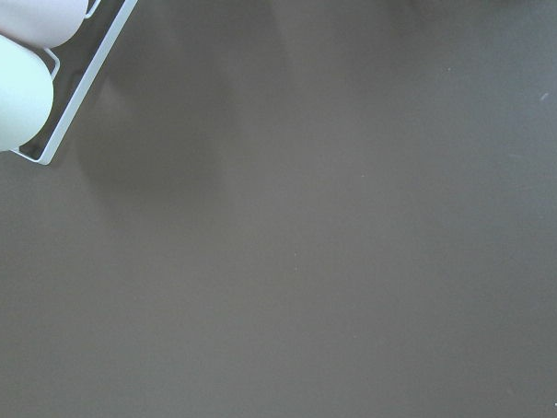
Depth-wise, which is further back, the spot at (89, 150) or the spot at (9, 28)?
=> the spot at (89, 150)
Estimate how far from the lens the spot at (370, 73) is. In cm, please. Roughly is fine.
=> 36 cm
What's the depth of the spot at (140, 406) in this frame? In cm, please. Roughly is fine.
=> 34 cm
